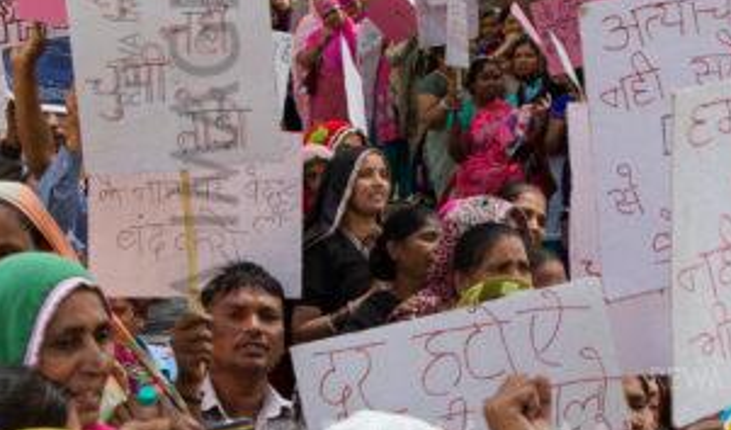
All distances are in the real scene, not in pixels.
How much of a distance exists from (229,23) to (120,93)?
352 mm

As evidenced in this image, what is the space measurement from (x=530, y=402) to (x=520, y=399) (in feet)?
0.08

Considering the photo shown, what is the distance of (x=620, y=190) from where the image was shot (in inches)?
215

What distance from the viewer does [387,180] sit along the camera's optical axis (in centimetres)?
818

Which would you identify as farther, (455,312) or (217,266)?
(217,266)

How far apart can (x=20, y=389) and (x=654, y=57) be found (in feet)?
7.68

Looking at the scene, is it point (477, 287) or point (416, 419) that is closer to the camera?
point (416, 419)

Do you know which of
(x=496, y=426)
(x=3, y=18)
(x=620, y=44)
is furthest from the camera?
(x=3, y=18)

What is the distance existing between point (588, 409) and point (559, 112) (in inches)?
258

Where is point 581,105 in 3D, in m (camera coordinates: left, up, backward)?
(-0.60, 0.30, -6.56)

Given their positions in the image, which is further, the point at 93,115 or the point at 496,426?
the point at 93,115

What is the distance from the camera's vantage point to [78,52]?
620cm

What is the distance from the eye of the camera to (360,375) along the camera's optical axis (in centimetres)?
458

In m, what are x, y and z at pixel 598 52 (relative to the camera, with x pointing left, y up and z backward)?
(-0.55, 0.39, -5.59)

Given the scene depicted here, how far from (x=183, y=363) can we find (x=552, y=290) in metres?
1.26

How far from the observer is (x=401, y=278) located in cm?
741

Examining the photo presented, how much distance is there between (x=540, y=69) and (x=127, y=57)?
22.2 feet

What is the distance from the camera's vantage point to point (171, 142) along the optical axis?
617 cm

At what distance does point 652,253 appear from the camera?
5.51 meters

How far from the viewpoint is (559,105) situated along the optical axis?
11.5 metres

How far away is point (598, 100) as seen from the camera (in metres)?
5.55

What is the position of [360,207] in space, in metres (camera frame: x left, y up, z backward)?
(0.02, 0.02, -8.06)

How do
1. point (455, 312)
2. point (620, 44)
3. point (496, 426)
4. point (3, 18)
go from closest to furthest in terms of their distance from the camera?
point (496, 426) < point (455, 312) < point (620, 44) < point (3, 18)
